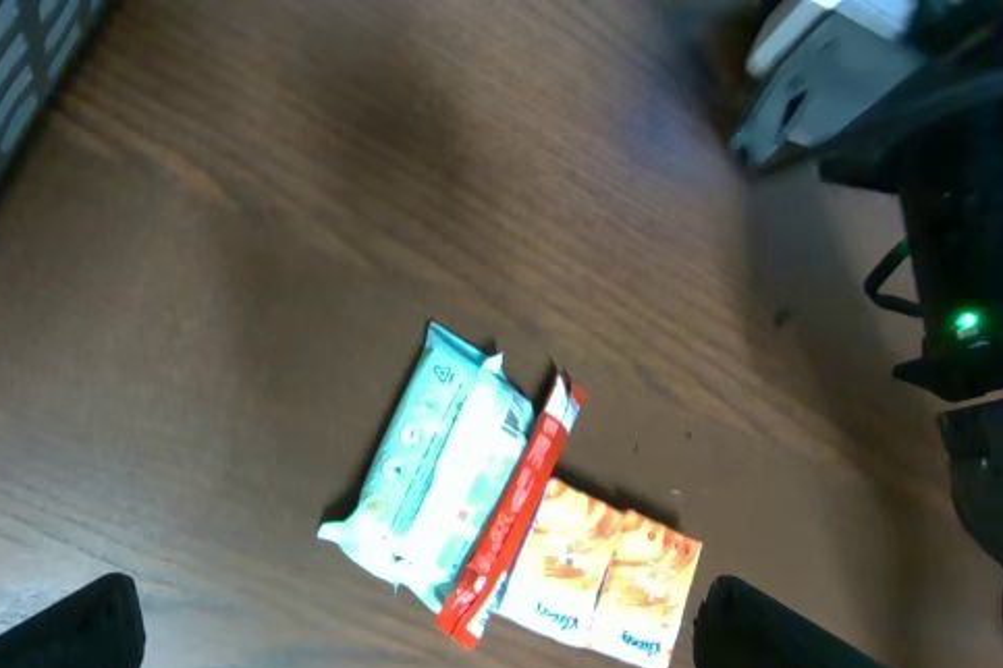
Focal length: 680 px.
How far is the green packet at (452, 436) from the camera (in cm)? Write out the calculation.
Real size ≈ 12.9 cm
Edge pixels: (377, 576), (496, 355)
Apparent size = √((496 - 377)² + (576 - 355)²) = 251 px
Depth = focal length · real size / apparent size = 680 · 12.9 / 251 = 34.9 cm
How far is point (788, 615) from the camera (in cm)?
8.0
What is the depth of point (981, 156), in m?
0.258
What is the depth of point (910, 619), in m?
0.451
